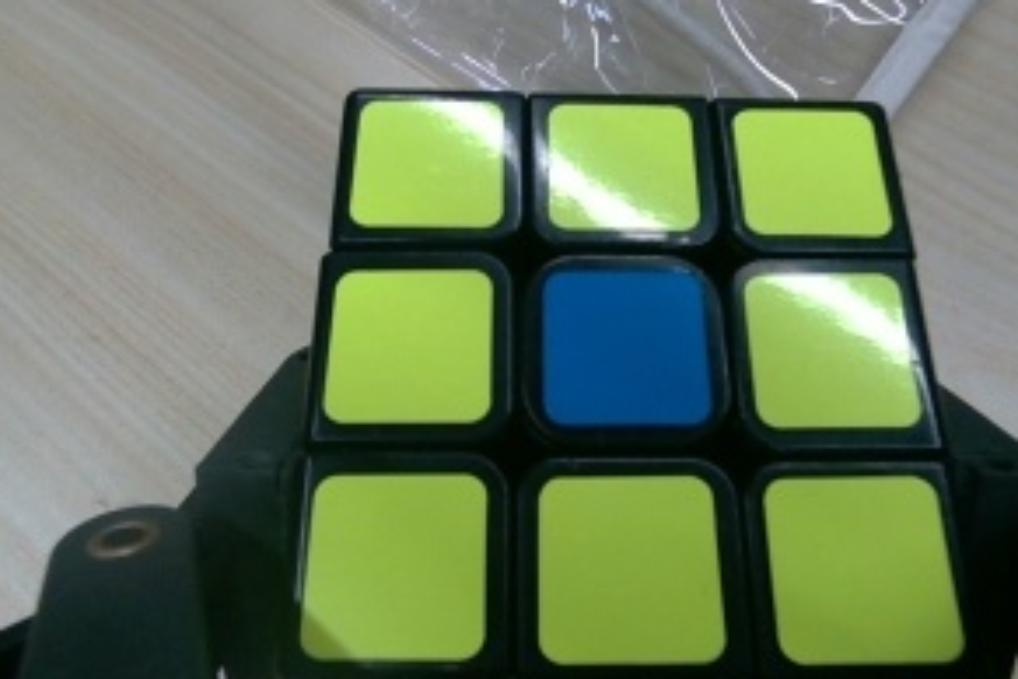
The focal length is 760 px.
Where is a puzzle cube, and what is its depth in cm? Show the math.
Position in the image: (627, 386)
Opposite edges: (310, 387), (936, 397)
Size in pixels = sqrt((936 - 310)^2 + (397 - 387)^2) = 626 px
Real size ≈ 5.5 cm
Distance = focal length * real size / size in pixels = 760 * 5.5 / 626 = 6.7 cm
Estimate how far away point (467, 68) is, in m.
0.20
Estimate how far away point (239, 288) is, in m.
0.18
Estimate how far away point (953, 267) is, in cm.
17.9
